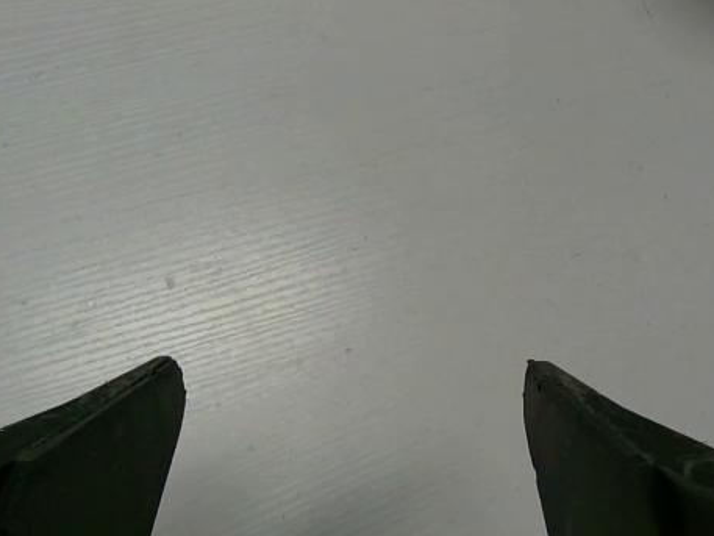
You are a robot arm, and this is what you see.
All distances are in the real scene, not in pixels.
| point (621, 28) → point (617, 113) length | 6.1 centimeters |
| point (166, 268)/point (369, 5) farther from lens | point (369, 5) |
| point (621, 28) camera range | 39.2 centimeters |
| point (175, 127) camera depth | 30.7 centimeters |
| measured depth of point (449, 410) | 30.2 centimeters |
| point (300, 344) z-depth | 29.4 centimeters |
